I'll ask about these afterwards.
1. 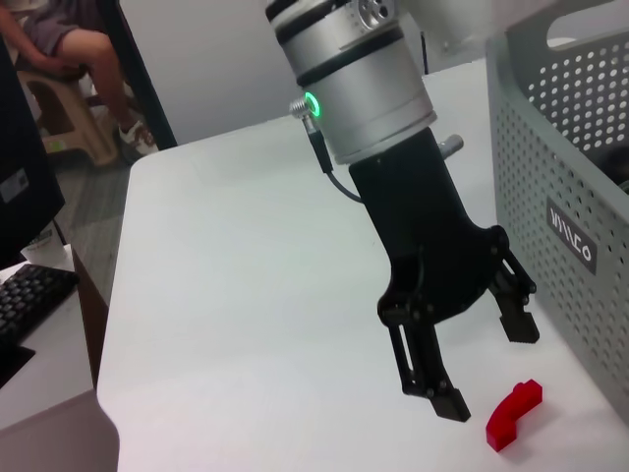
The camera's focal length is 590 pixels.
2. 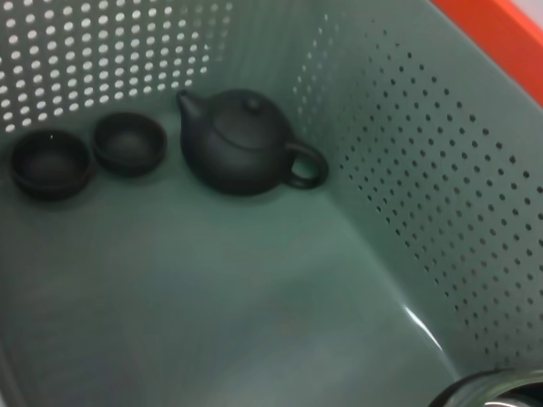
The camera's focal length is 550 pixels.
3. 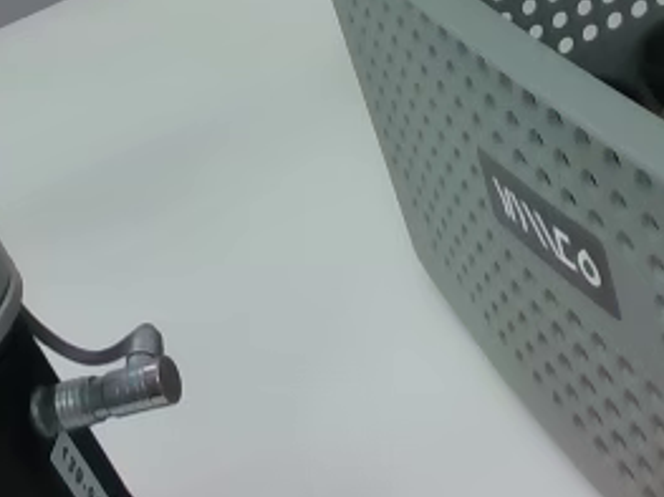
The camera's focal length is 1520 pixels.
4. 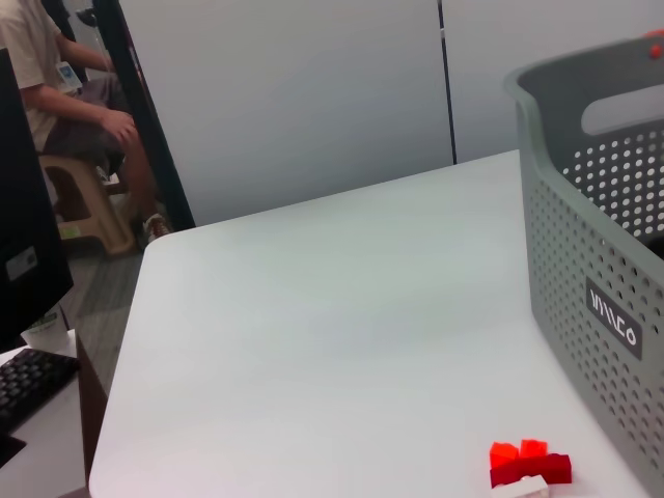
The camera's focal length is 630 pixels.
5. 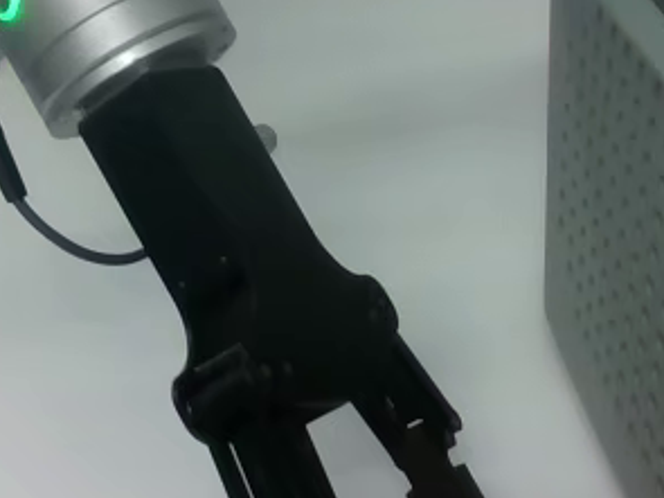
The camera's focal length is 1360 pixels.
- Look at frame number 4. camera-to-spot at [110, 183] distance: 253.4 cm
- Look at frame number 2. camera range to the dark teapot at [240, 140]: 36.2 cm
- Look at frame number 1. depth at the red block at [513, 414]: 37.7 cm
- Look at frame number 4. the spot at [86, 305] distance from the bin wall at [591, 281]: 210.1 cm
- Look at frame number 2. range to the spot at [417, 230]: 35.3 cm
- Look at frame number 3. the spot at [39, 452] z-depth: 28.5 cm
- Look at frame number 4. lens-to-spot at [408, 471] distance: 40.8 cm
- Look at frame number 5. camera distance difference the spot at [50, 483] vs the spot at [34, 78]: 8.2 cm
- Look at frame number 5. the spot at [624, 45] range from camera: 34.1 cm
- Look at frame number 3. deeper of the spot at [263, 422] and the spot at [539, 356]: the spot at [263, 422]
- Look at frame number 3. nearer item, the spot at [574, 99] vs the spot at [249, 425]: the spot at [574, 99]
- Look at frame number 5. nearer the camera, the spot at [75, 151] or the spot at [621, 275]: the spot at [621, 275]
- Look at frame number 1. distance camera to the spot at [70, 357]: 83.5 cm
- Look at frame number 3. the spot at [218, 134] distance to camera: 62.4 cm
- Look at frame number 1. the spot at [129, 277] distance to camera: 58.3 cm
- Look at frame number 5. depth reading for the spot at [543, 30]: 64.8 cm
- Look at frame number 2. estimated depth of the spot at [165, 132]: 39.2 cm
